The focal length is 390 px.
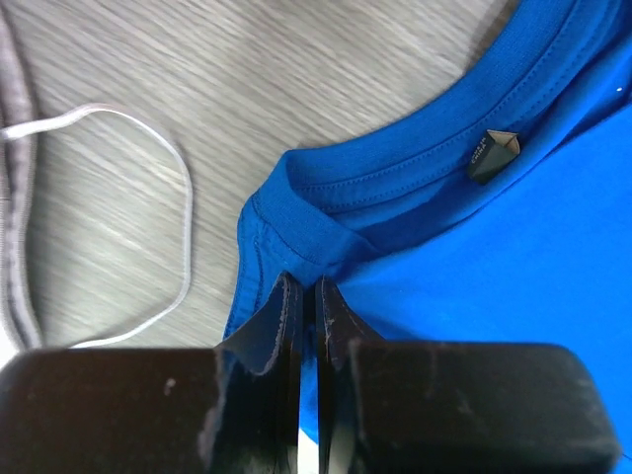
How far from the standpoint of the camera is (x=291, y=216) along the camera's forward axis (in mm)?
145

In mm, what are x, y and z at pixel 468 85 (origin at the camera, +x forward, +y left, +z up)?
(130, -51, 52)

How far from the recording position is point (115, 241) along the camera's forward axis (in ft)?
0.529

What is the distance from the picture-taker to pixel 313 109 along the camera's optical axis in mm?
138

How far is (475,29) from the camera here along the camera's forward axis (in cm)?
12.5

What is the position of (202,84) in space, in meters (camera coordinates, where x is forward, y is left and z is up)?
(0.136, 0.040, 0.055)

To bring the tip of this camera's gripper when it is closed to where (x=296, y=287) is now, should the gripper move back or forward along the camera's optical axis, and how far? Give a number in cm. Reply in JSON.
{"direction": "back", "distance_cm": 2.2}

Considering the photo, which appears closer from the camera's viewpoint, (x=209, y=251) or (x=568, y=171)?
(x=568, y=171)

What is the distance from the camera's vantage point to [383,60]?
0.131m

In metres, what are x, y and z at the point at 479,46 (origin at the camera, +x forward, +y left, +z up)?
(0.127, -0.054, 0.064)

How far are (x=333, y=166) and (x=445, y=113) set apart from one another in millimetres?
43

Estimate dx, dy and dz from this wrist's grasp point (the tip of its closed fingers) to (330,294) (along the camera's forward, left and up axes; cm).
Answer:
(-3.1, -0.7, 0.1)

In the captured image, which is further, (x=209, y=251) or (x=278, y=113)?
(x=209, y=251)

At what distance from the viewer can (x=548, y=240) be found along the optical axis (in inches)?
5.85

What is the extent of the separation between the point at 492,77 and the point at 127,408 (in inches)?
5.49

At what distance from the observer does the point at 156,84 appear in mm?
137

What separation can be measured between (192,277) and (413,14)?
0.130 m

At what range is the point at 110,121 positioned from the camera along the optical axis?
0.469 feet

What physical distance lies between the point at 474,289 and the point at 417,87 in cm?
8.3

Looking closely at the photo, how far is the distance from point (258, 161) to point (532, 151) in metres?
0.097

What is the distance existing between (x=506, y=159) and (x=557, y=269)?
5.5cm

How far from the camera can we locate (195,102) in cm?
13.9

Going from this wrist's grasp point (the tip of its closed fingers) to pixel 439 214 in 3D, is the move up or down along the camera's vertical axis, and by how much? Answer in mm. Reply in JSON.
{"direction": "up", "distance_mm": 27}

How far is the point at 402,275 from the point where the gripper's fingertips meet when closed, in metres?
0.037
